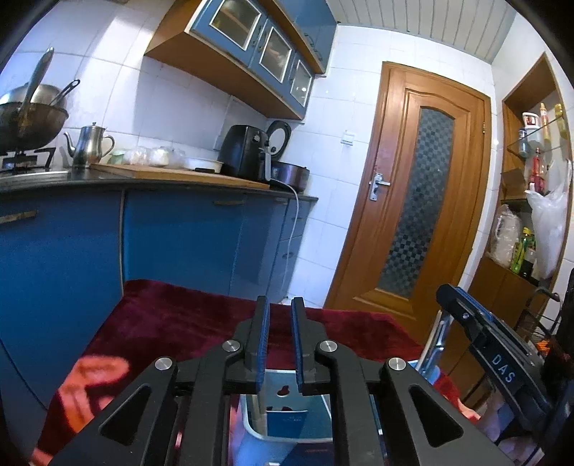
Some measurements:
Question: Please tell me the depth of the flat grey utensil located at column 261, row 405 as seen from the camera. Measure in millimeters. No need to be exact. Tell me briefly.
Answer: 98 mm or so.

Question: Find which of the surface at column 337, row 339 and the dark red cloth located at column 172, row 322 lies farther from the camera. Tell me briefly.
Answer: The surface at column 337, row 339.

Question: Let me know the depth of the surface at column 384, row 73. Measure in millimeters. No need to be exact. Tell me briefly.
Answer: Depth: 1076 mm.

Question: What's the distance between the surface at column 364, row 210 and the flat grey utensil located at column 261, row 405 in millimeters? No need to be exact. Tell me briefly.
Answer: Close to 1376 mm.

Question: what is distance of the surface at column 369, row 275 to the camera
Measure in millimeters. No need to be exact. Tell me briefly.
Answer: 1375 mm or so.

Question: How far does the camera sit from the surface at column 374, row 265 in millimeters? No need to be exact. Tell me briefly.
Answer: Depth: 1351 mm.

Question: Can you tell me whether the surface at column 191, row 328 or the surface at column 260, row 116 is closer to the camera? Answer in a sentence.
Answer: I'd say the surface at column 191, row 328.

Question: Next, the distance between the dark red cloth located at column 172, row 322 and the surface at column 384, row 73. Measure in millimeters. No need to be exact. Tell me briefly.
Answer: roughly 1775 mm

